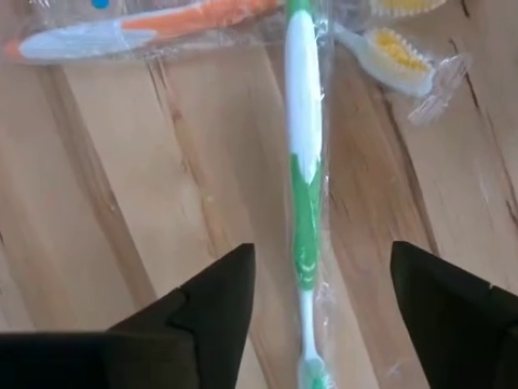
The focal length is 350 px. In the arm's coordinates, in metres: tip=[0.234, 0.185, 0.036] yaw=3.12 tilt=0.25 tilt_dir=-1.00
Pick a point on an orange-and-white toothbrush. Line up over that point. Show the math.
Orange-and-white toothbrush: pixel (91, 39)
Going straight down, the gripper lands at: (333, 222)
Gap right in the picture ~ -0.100 m
Gap up in the picture ~ 0.075 m
Picture right, in the arm's axes = (cos(yaw), sin(yaw)) = (cos(3.12), sin(3.12)) = (-1.000, 0.022)
Picture up, in the arm's axes = (-sin(yaw), cos(yaw)) = (-0.022, -1.000)
Move = gap right * picture right + gap up * picture up = -0.100 * (-1.000, 0.022) + 0.075 * (-0.022, -1.000) = (0.098, -0.077) m
New position = tip + move = (0.234, 0.185) + (0.098, -0.077) = (0.332, 0.108) m
Length of the move = sqrt(0.098**2 + (-0.077)**2) = 0.125 m
Already lined up (within 0.02 m)? 0.125 >= 0.02, so no
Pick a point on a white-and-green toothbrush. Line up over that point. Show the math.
White-and-green toothbrush: pixel (302, 69)
Going straight down, the gripper lands at: (333, 222)
Gap right in the picture ~ -0.012 m
Gap up in the picture ~ 0.060 m
Picture right, in the arm's axes = (cos(yaw), sin(yaw)) = (cos(3.12), sin(3.12)) = (-1.000, 0.022)
Picture up, in the arm's axes = (-sin(yaw), cos(yaw)) = (-0.022, -1.000)
Move = gap right * picture right + gap up * picture up = -0.012 * (-1.000, 0.022) + 0.060 * (-0.022, -1.000) = (0.011, -0.060) m
New position = tip + move = (0.234, 0.185) + (0.011, -0.060) = (0.245, 0.125) m
Length of the move = sqrt(0.011**2 + (-0.060)**2) = 0.061 m
Already lined up (within 0.02 m)? 0.061 >= 0.02, so no
